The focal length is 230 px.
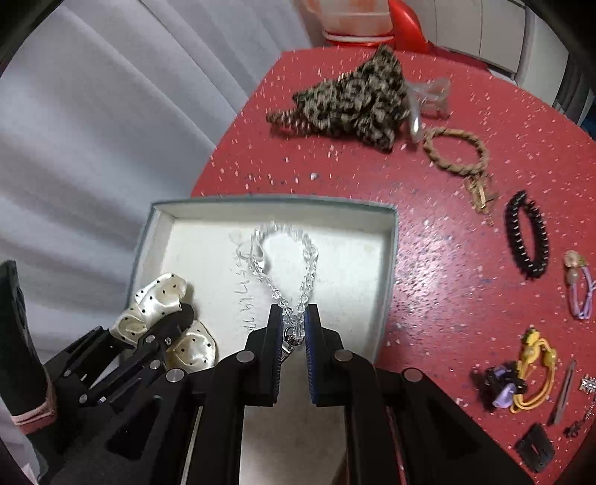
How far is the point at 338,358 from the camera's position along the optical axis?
74mm

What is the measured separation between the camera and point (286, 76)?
234 mm

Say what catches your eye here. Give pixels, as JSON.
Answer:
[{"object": "white box", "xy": [387, 239]}, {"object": "crystal bead bracelet", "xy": [283, 261]}]

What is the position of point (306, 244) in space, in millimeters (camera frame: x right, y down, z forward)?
(10, -6, 156)

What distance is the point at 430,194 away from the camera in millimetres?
139

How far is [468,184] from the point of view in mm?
128

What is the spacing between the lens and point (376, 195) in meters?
0.153

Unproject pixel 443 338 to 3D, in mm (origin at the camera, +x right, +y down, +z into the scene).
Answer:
(94, 53, 114)

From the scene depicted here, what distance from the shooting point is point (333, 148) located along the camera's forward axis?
0.577 ft

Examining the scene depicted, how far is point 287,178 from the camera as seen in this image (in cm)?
18.3

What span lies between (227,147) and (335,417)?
10.39 inches

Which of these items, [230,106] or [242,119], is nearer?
[242,119]

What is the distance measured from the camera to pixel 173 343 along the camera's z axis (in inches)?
5.61

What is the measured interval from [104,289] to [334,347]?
44.4 cm

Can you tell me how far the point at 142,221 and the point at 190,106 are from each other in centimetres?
23.7

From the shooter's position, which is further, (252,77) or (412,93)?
(252,77)

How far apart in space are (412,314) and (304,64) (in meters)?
0.317

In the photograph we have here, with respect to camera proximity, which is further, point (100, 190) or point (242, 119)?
point (100, 190)
